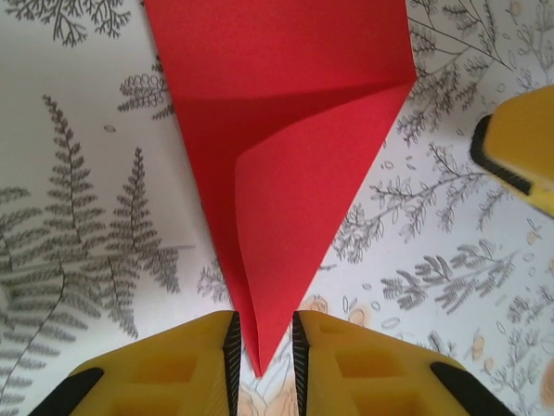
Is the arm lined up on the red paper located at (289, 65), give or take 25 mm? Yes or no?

no

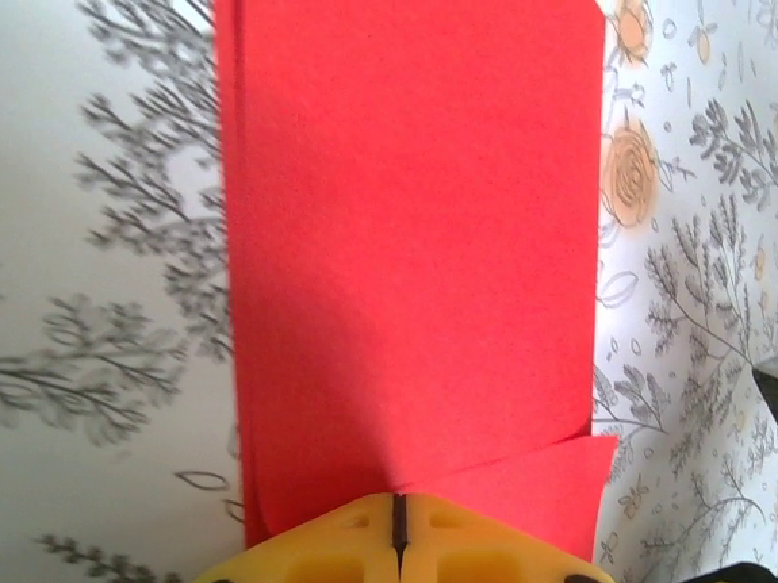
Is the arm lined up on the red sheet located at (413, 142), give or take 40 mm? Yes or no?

no

